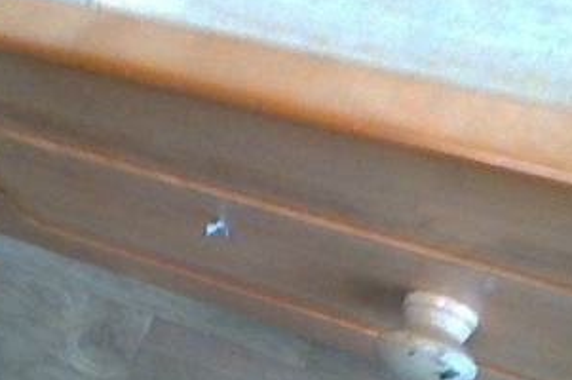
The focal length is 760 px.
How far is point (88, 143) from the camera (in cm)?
18.0
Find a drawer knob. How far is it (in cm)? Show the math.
Location: (426, 356)
Edges: (379, 338), (462, 344)
Size in the image = sqrt((462 - 379)**2 + (344 - 338)**2) = 83 px
Actual size ~ 2.0 cm
Distance = focal length * actual size / size in the image = 760 * 2.0 / 83 = 18.3 cm
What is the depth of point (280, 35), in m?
0.27
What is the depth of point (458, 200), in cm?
13.7
